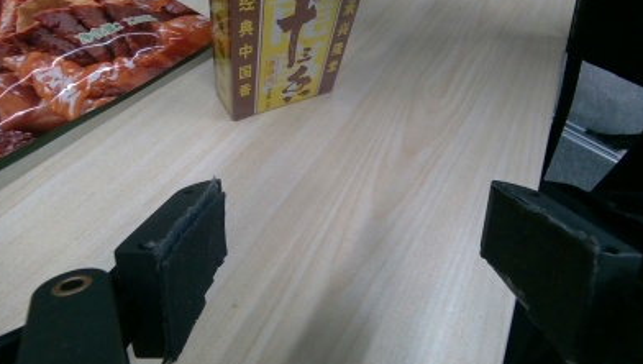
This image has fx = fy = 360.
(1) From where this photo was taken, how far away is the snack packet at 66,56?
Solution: approximately 16.3 cm
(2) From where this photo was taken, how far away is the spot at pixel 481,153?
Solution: approximately 19.4 cm
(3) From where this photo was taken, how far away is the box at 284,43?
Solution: approximately 15.6 cm
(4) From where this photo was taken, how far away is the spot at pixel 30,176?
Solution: approximately 14.2 cm
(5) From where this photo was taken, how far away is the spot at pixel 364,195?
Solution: approximately 16.5 cm
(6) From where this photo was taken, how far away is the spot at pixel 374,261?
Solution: approximately 14.9 cm
